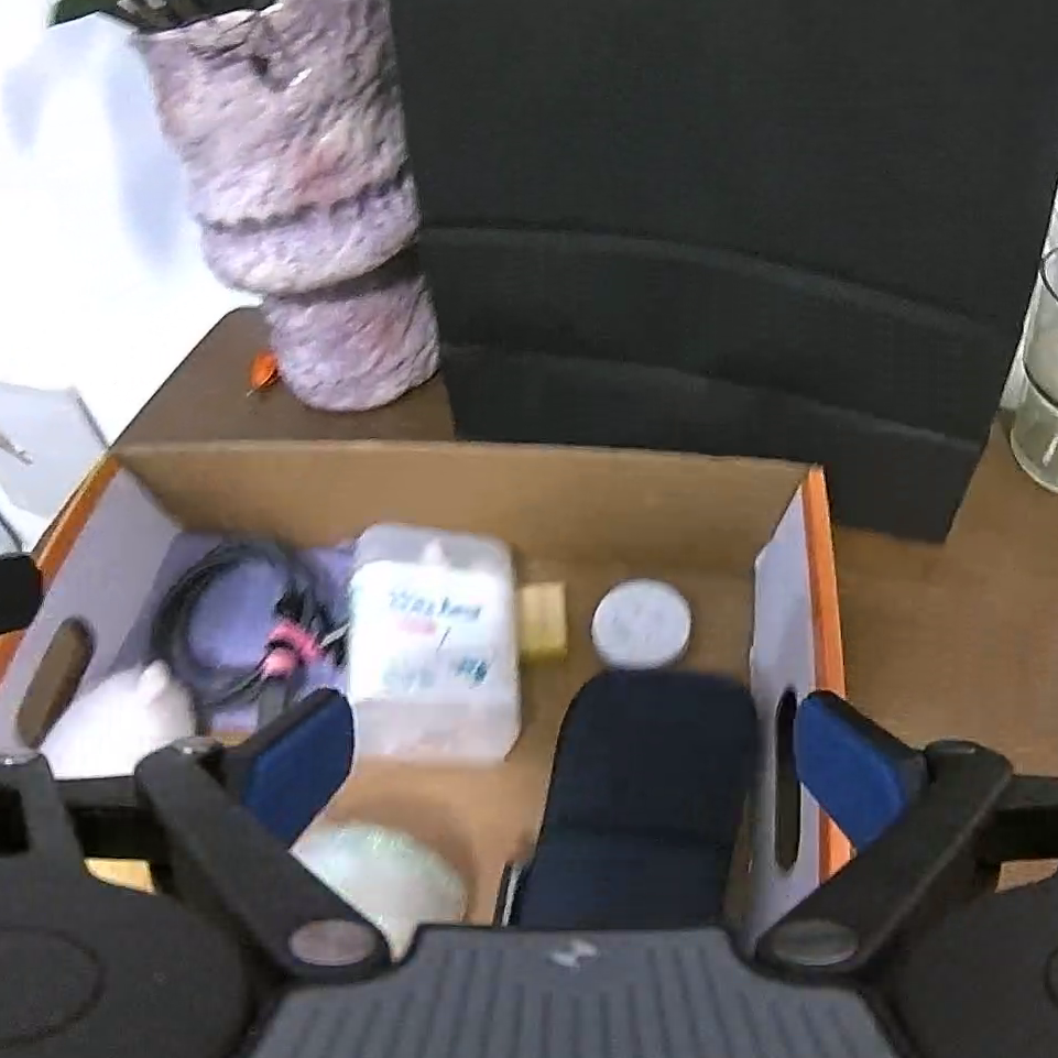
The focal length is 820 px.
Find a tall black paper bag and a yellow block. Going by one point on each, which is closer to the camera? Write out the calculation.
Tall black paper bag: at (730, 156), depth ≈ 27.6 cm
Yellow block: at (545, 624), depth ≈ 34.1 cm
Comparison: 27.6 < 34.1
Closer: tall black paper bag
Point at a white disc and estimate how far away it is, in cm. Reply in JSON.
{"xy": [642, 624], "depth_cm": 33.9}
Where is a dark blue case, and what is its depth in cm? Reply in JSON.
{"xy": [653, 773], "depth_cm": 27.2}
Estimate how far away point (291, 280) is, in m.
0.37
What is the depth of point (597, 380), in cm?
37.7
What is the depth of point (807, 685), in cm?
26.2
